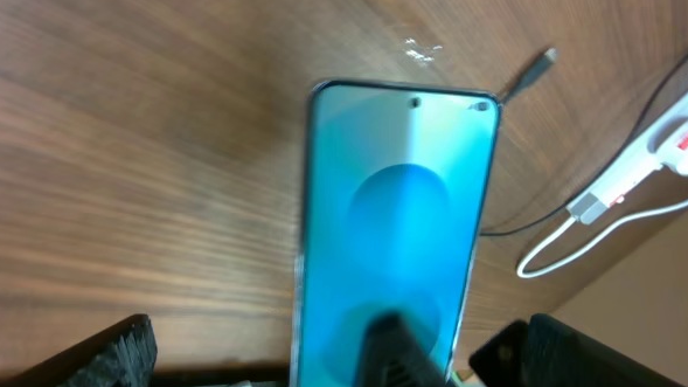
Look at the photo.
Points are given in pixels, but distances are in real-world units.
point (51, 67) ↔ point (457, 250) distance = 18 centimeters.
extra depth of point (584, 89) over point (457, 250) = 18 centimeters.
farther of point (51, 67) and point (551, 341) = Point (51, 67).
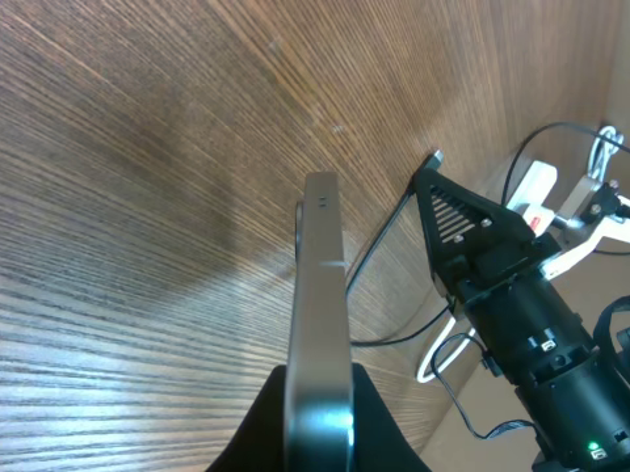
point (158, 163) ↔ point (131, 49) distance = 4 centimeters.
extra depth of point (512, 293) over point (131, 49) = 10 centimeters.
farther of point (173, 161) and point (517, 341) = Point (517, 341).
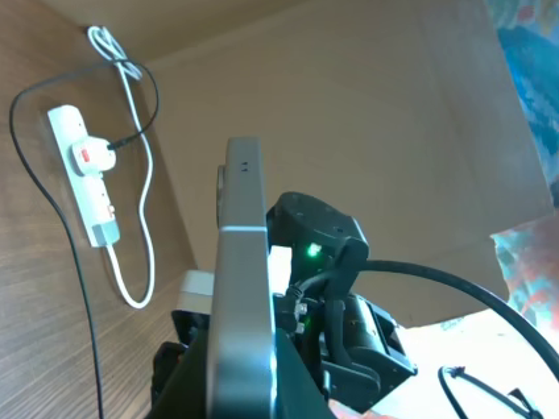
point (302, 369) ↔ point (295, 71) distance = 94 centimeters.
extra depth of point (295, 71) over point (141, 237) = 21 centimeters.
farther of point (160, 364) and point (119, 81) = Point (119, 81).
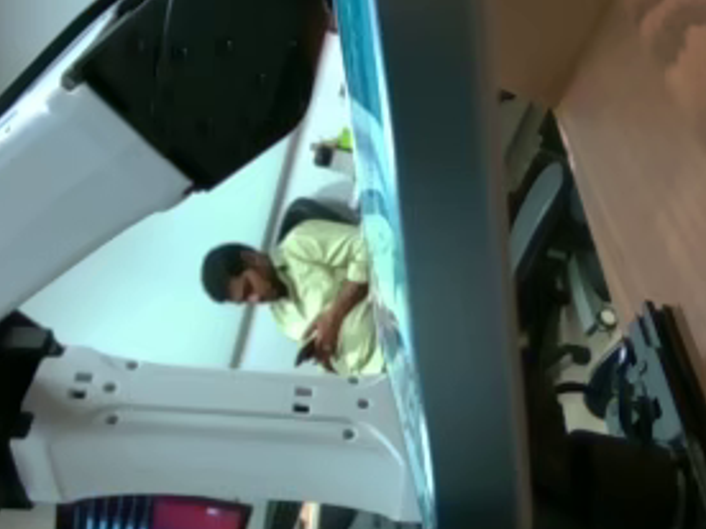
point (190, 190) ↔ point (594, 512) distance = 26 centimeters.
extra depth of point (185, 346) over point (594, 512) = 268 centimeters.
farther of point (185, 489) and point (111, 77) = Point (185, 489).
